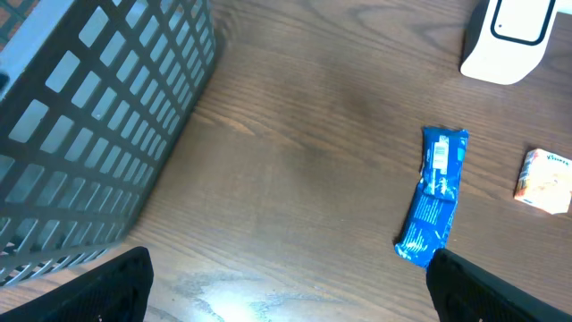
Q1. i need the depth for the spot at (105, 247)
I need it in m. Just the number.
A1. 0.326

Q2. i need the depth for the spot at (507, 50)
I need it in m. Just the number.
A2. 0.390

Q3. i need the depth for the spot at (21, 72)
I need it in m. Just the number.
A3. 0.151

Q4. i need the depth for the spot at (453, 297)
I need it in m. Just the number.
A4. 0.082

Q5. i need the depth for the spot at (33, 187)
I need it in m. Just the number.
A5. 0.190

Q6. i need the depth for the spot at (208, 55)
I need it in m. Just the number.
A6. 0.390

